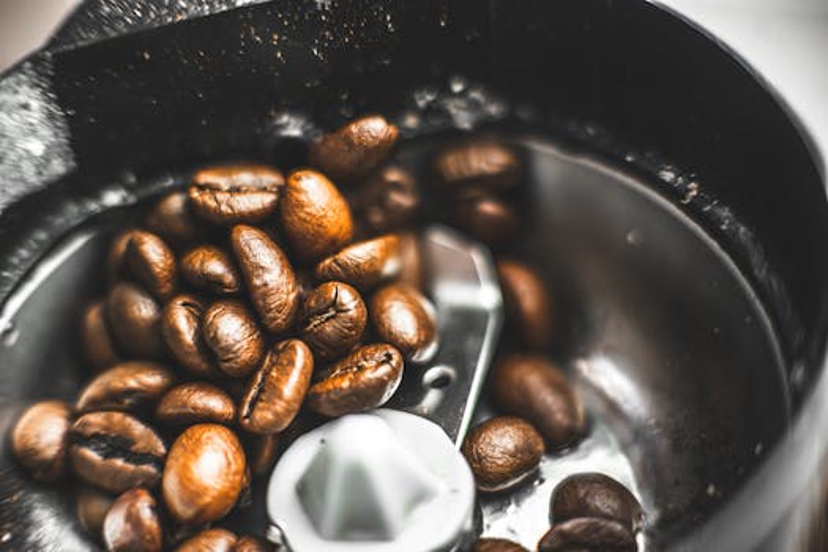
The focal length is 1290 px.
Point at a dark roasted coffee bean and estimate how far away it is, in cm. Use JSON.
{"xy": [267, 278], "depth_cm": 13.3}
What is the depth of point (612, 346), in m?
0.153
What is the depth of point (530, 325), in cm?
15.1
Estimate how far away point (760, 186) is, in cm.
13.4
